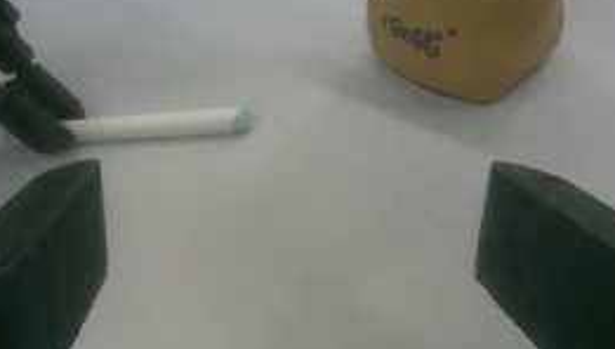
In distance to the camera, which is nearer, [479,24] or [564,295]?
[564,295]

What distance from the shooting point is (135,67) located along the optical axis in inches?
12.18

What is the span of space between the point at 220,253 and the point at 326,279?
1.78 inches

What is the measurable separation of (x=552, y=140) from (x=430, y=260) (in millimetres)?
77

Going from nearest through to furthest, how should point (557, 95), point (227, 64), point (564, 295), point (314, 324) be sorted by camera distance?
point (564, 295) → point (314, 324) → point (557, 95) → point (227, 64)

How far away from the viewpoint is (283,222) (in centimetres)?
21.4

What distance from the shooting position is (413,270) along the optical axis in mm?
191

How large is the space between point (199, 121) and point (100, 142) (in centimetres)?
6.1

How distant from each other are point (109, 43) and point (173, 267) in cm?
19.9

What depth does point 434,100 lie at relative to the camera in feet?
0.815

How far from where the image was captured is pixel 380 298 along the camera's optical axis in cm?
18.6

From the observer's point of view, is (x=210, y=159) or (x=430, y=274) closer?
(x=430, y=274)

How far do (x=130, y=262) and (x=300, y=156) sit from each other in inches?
3.49

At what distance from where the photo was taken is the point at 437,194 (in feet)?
0.695

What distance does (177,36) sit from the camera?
32.5 cm

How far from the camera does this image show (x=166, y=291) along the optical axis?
0.200 m

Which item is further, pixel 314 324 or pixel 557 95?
pixel 557 95

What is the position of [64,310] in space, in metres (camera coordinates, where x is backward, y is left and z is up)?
(-0.074, 0.037, -0.021)

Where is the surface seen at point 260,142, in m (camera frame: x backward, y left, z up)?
(-0.248, 0.024, 0.016)

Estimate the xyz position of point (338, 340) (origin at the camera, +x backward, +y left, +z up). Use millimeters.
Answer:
(-178, -10, -56)

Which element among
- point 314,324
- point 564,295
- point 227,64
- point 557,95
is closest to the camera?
point 564,295

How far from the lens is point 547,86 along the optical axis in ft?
0.796

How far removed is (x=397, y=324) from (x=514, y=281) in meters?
0.091
